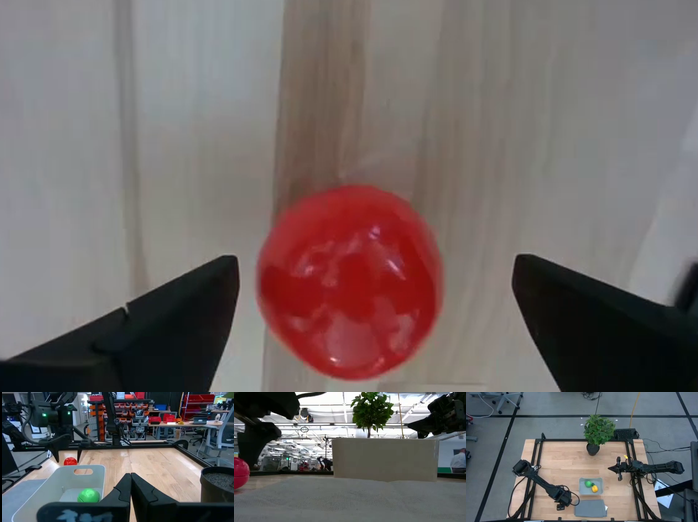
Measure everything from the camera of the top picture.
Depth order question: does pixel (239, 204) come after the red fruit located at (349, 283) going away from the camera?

Yes

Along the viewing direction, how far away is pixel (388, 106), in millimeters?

124 millimeters

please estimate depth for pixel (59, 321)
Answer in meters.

0.13 meters

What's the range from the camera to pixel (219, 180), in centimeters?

12 centimeters

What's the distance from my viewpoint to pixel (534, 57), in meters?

0.12 meters

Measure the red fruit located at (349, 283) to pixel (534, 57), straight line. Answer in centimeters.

9 centimeters

